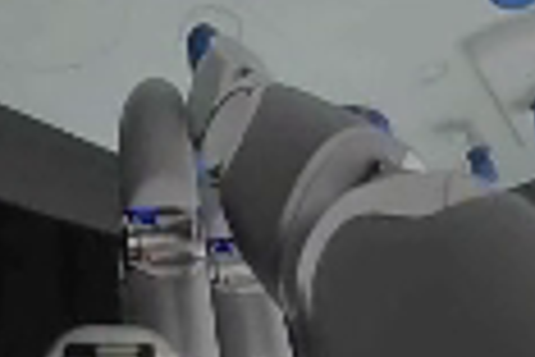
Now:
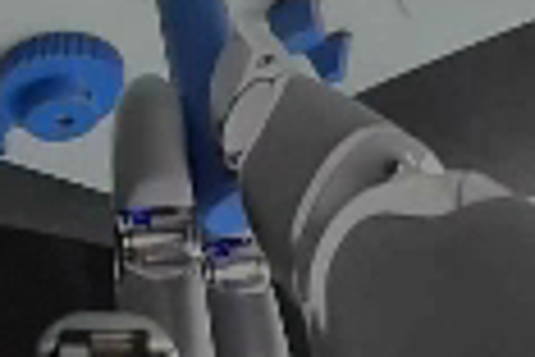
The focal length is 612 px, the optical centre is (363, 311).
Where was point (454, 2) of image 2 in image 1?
out of view
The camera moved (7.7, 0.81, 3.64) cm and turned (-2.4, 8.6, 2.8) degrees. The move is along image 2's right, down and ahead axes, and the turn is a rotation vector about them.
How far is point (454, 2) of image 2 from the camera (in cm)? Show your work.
In image 1: out of view, so can't triangulate
Depth by eye ≈ 29.3 cm
